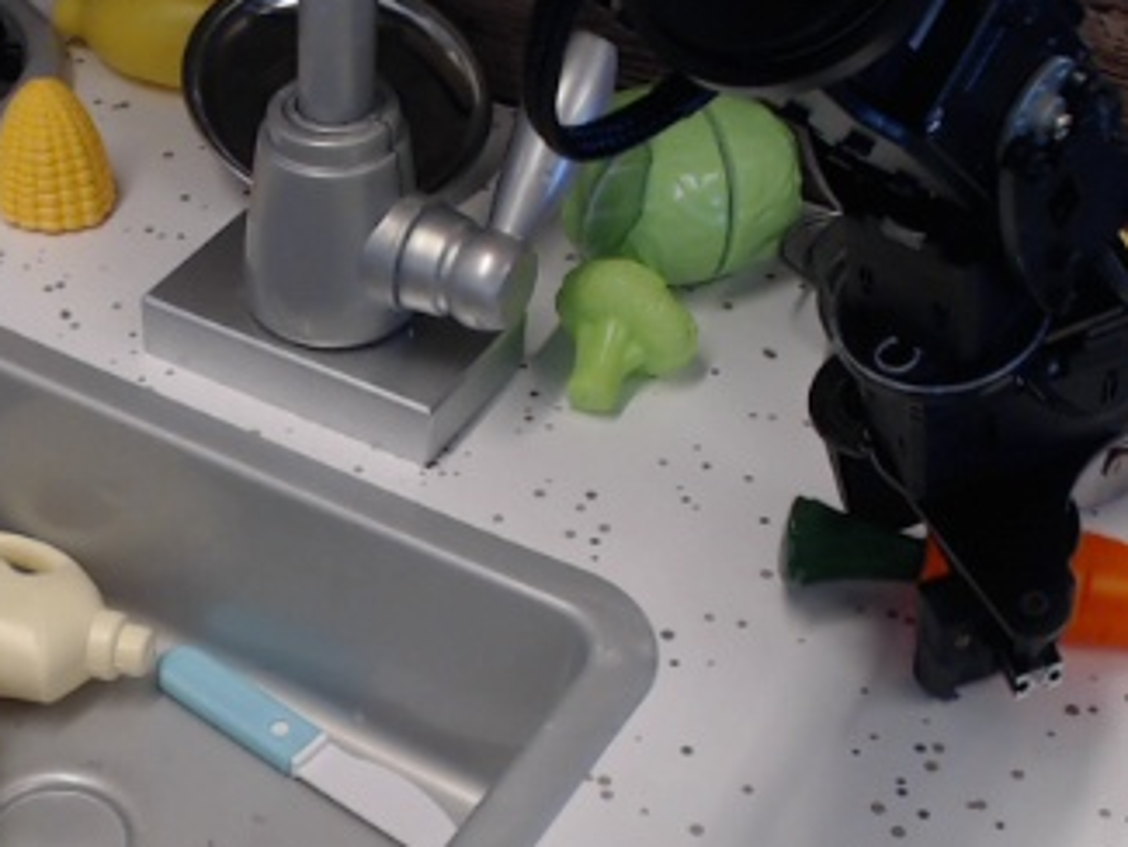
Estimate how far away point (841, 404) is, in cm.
47.2
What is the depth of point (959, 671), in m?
0.45
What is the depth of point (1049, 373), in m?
0.41
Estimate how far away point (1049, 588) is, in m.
0.42
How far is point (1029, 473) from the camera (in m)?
0.43
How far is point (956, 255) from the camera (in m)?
0.37
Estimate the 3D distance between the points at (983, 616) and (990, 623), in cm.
0.3
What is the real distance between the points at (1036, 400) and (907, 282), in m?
0.05
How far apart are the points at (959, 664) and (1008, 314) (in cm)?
8.9
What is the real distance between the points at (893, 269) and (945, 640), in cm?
9.1
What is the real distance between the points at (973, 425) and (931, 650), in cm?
6.1
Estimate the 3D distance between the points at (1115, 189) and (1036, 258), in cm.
2.6
